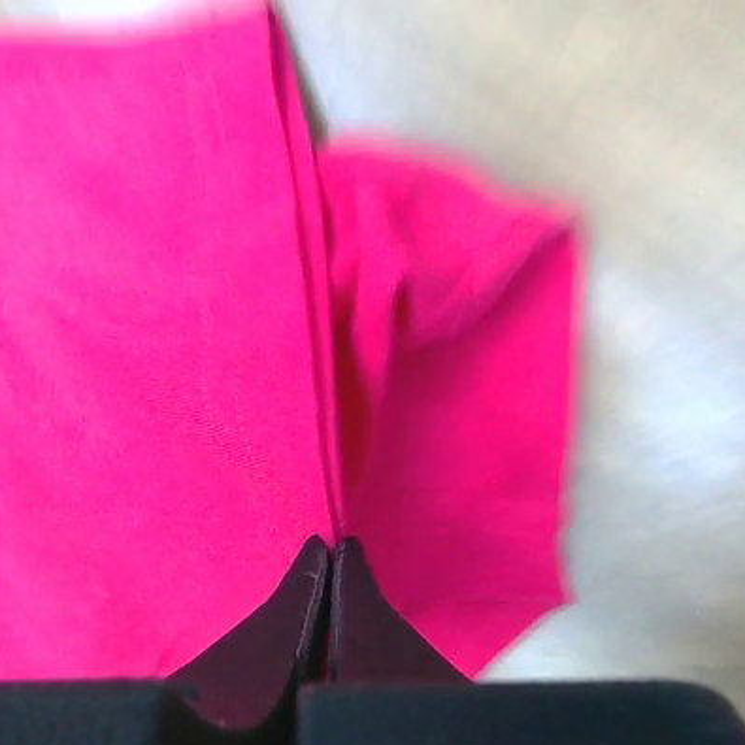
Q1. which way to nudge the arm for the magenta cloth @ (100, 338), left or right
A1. left

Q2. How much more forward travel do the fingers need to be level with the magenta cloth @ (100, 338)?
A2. 6.6 cm

